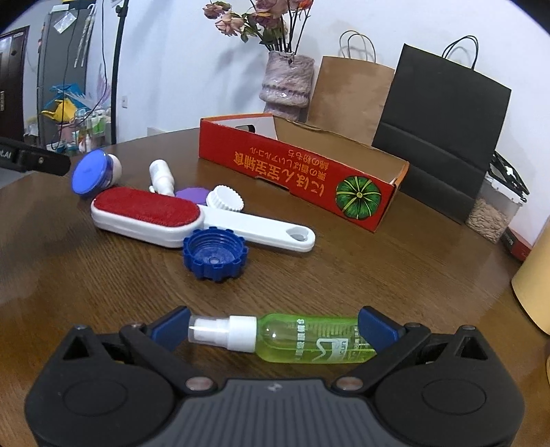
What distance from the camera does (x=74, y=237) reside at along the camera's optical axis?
206 millimetres

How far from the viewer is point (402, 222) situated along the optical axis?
1.185ft

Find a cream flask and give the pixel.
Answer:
(536, 275)

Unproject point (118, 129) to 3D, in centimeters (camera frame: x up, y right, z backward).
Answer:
(84.4, -112.0, -141.8)

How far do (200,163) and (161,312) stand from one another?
305mm

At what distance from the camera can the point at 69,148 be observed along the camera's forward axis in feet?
4.915

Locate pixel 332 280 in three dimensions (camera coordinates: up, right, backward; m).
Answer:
(-0.029, 0.051, -0.229)

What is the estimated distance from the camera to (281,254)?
0.246 m

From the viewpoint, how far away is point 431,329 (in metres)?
0.198

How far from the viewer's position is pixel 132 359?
0.074 m

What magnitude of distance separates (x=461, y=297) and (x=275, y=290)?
22.4 centimetres

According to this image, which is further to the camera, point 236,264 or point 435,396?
point 236,264

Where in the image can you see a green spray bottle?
(303, 339)

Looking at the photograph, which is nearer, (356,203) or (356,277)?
(356,277)

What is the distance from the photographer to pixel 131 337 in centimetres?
7.4

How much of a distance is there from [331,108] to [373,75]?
14.2cm

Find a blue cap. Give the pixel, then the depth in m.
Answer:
(216,253), 0.215 m

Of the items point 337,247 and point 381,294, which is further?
point 337,247

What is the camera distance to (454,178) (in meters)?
0.412

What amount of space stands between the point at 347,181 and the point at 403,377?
0.915 ft
